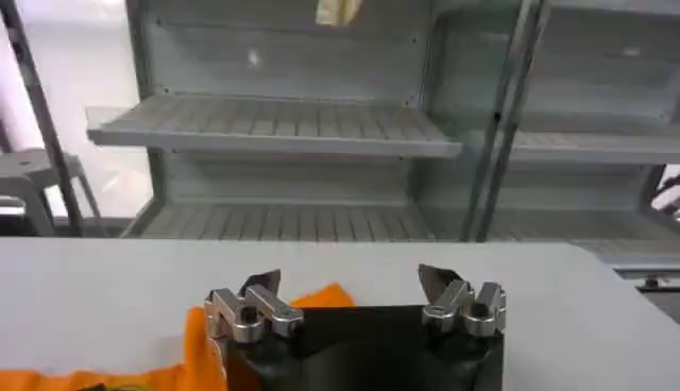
* **viewer distance to the point at (x=329, y=181):** 50.3in
* **camera-to-point at (x=600, y=88) distance:** 41.1in
* **depth order the point at (x=231, y=129) vs the point at (x=222, y=224) - farther:** the point at (x=222, y=224)
* **the point at (x=420, y=97) depth from viewpoint:** 46.8in
* **the point at (x=133, y=102) distance to camera:** 42.1in
* **the point at (x=600, y=88) → the point at (x=294, y=85) length:** 36.9in
* **the point at (x=294, y=85) depth from viewpoint:** 45.1in
